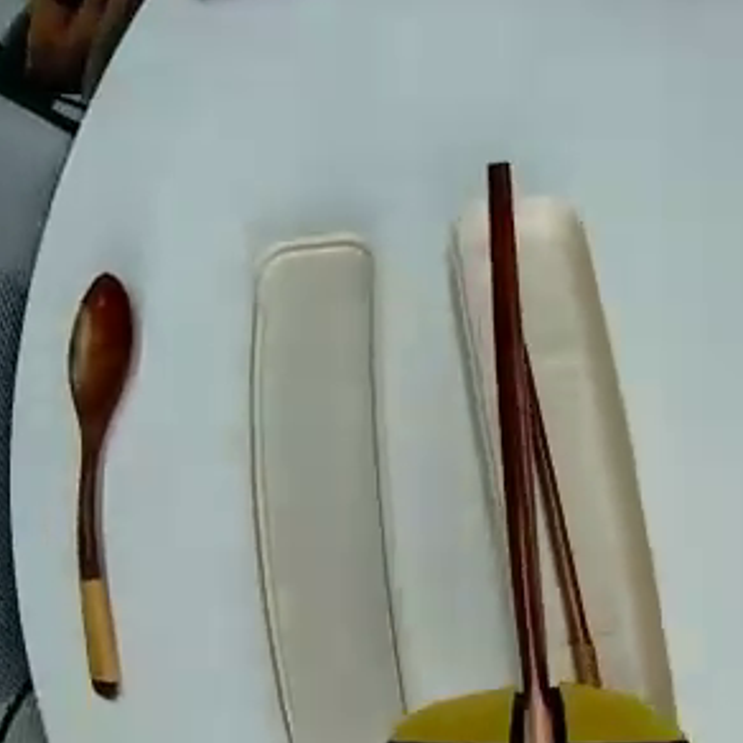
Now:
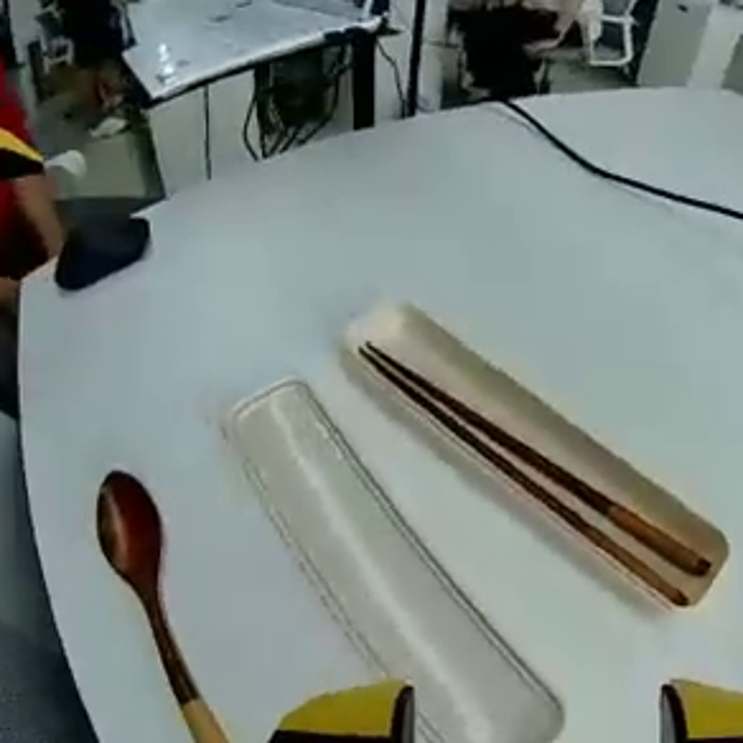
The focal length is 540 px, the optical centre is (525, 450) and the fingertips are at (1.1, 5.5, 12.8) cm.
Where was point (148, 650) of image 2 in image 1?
[72, 502]
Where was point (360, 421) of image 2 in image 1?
[412, 336]
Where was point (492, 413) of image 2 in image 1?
[566, 417]
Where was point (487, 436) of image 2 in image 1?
[531, 445]
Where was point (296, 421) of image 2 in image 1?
[334, 300]
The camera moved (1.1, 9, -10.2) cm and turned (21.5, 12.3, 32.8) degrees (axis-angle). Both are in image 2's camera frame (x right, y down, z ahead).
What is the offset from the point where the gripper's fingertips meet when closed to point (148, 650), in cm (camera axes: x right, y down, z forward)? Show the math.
In image 1: (72, 502)
Lens distortion: too large to triangulate
Depth: about 20.2 cm
Right of the camera: about -18.3 cm
Down from the camera: about 9.7 cm
From the fingertips = (right, down, depth) - fingertips = (-18.3, 9.7, 20.2) - (1.1, 5.5, 12.8) = (-19.4, 4.2, 7.4) cm
Between the fingers? no
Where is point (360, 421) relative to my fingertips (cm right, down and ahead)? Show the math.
In image 1: (412, 336)
Lens distortion: small
Corrected for the turn = (412, 336) rotated by (-21.5, -12.3, -32.8) degrees = (296, 653)
Shift in y = 653 - 421 = 232 px
Pixels from centre = 653 - 450 = 203 px
Depth = (focal length * move down - pixels from centre * move ahead) / shift = (540 * 9 - 203 * (-10.2)) / 232 = (4860 - (-2070.6)) / 232 = 6930.6 / 232 = 29.9 cm
Right of the camera: about -9.5 cm
Down from the camera: about -1.7 cm
From the fingertips = (right, down, depth) - fingertips = (-9.5, -1.7, 29.9) - (1.1, 5.5, 12.8) = (-10.6, -7.2, 17.1) cm
Between the fingers? no
